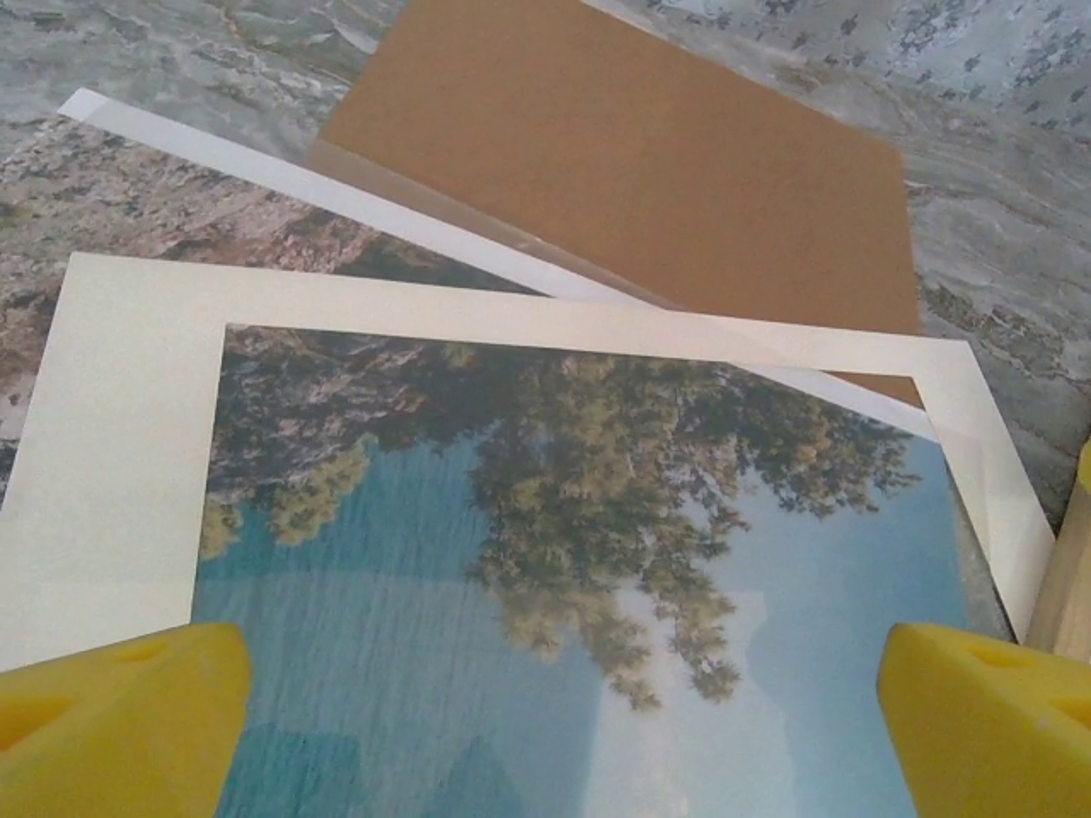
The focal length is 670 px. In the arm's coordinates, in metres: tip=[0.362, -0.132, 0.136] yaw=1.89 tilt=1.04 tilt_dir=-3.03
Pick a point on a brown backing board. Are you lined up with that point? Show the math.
Brown backing board: pixel (631, 154)
Where the gripper would land if lowered straight down: (431, 742)
Gap right in the picture ≈ 0.074 m
Gap up in the picture ≈ 0.274 m
Picture right, in the arm's axes = (cos(yaw), sin(yaw)) = (cos(1.89), sin(1.89)) = (-0.314, 0.949)
Picture up, in the arm's axes = (-sin(yaw), cos(yaw)) = (-0.949, -0.314)
Move = gap right * picture right + gap up * picture up = 0.074 * (-0.314, 0.949) + 0.274 * (-0.949, -0.314) = (-0.283, -0.016) m
Target = tip + move = (0.362, -0.132) + (-0.283, -0.016) = (0.079, -0.148) m
Distance to move = sqrt((-0.283)^2 + (-0.016)^2) = 0.283 m
Lined up (within 0.02 m)? 0.283 >= 0.02, so no
